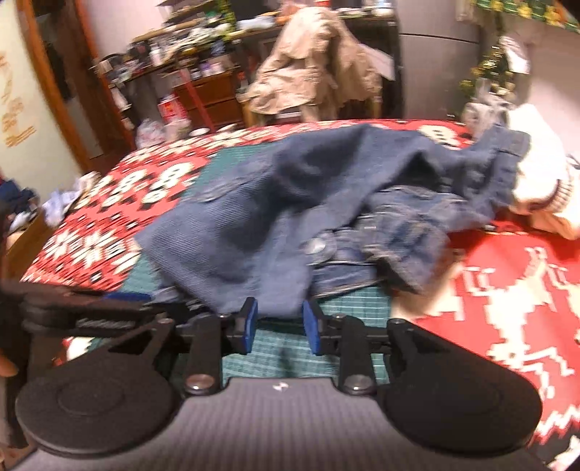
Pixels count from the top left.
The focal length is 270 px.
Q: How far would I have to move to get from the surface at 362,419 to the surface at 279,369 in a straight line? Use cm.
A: 14.4
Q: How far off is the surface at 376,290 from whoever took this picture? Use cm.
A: 20.5
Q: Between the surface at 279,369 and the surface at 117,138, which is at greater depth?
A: surface at 117,138
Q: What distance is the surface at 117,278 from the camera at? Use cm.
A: 29.5
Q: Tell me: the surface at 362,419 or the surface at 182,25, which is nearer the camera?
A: surface at 362,419
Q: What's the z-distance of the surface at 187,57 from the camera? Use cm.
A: 152.3
